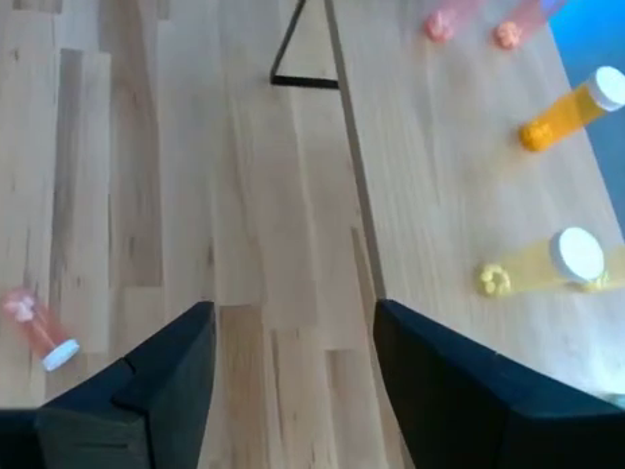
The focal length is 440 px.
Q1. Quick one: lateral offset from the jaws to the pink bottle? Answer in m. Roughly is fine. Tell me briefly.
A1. Approximately 0.18 m left.

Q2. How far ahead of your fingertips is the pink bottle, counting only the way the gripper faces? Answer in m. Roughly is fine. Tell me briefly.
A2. 0.19 m.

